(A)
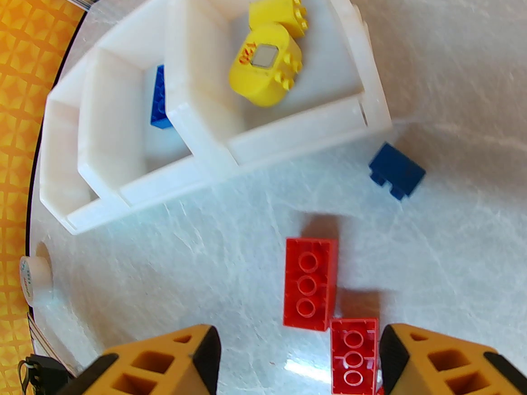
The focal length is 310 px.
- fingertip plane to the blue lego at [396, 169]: 10.2 centimeters
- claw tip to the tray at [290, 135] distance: 13.0 centimeters
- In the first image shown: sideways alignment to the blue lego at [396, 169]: Right by 6.0 centimeters
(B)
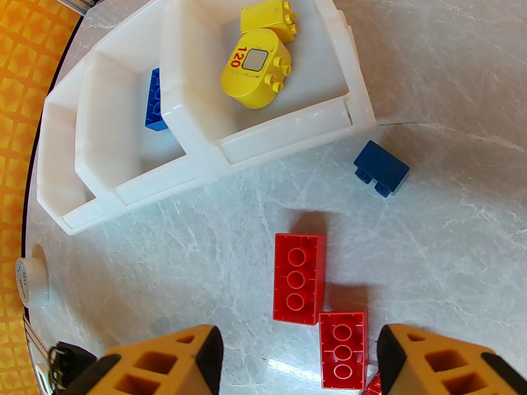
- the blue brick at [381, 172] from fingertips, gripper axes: Right by 5.3 centimeters, up by 0.4 centimeters, forward by 10.9 centimeters
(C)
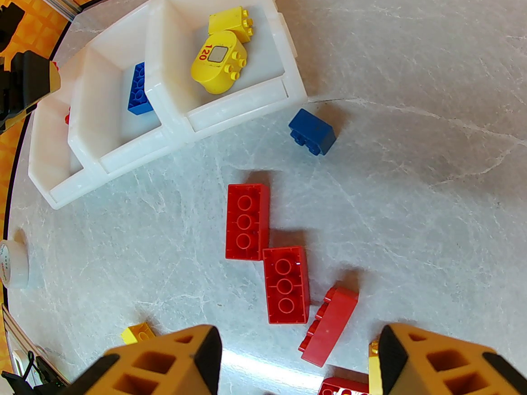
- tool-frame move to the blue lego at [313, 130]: Right by 1.5 centimeters, up by 0.8 centimeters, forward by 17.9 centimeters
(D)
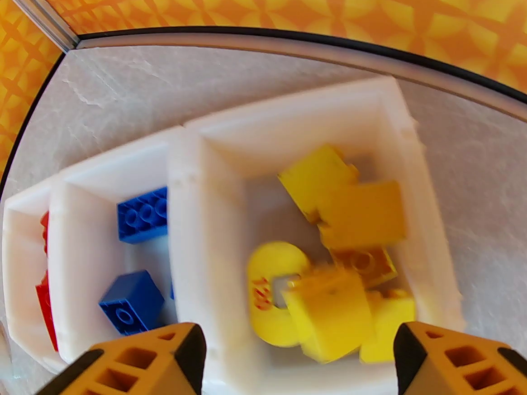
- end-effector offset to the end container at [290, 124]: Left by 0.4 centimeters, up by 3.6 centimeters, forward by 10.3 centimeters
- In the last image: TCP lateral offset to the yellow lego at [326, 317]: Right by 1.6 centimeters
